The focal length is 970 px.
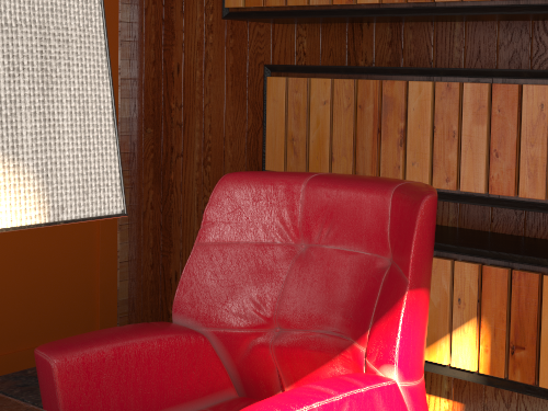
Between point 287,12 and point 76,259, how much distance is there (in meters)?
1.50

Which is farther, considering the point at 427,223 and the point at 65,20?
the point at 427,223

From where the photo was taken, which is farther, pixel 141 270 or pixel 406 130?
pixel 141 270

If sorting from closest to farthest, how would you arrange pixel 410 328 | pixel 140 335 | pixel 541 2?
pixel 410 328, pixel 140 335, pixel 541 2

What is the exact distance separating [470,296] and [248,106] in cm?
132

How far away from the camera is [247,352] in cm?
215

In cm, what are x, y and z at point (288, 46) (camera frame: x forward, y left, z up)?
(355, -5, 58)

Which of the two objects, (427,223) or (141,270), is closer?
(427,223)

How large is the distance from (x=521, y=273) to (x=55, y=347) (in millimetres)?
1331

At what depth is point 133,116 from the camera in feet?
13.6

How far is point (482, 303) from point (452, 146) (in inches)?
17.9

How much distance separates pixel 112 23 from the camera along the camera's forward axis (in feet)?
13.3

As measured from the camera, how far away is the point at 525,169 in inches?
102

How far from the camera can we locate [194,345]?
6.82 feet

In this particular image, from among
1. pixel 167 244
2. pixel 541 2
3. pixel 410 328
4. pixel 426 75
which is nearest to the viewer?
pixel 410 328

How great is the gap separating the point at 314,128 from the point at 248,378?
1.11 metres

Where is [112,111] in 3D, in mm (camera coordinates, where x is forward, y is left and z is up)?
(587, 96, 56)

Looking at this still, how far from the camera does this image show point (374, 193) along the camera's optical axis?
6.69 feet

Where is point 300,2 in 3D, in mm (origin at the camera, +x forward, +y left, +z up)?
(3079, -85, 648)

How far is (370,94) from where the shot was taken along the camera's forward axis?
2.93 m

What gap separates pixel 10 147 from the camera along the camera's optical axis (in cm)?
54

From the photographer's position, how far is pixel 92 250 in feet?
13.5

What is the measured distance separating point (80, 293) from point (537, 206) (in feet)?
7.05
